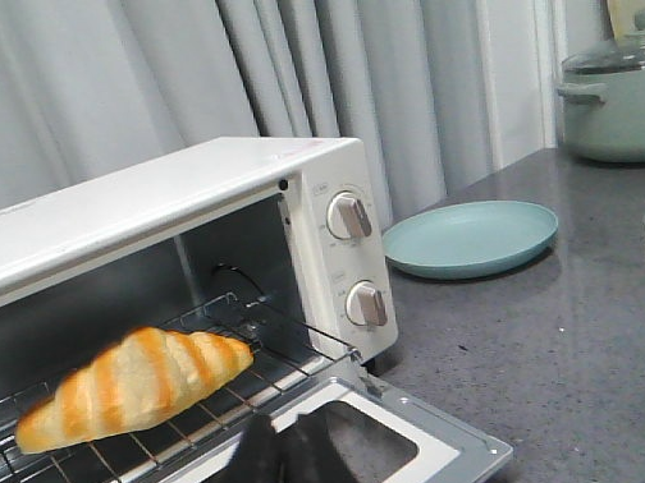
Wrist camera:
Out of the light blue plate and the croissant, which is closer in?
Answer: the croissant
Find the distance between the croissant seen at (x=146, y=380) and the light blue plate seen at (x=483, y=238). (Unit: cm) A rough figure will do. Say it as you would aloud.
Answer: fifty centimetres
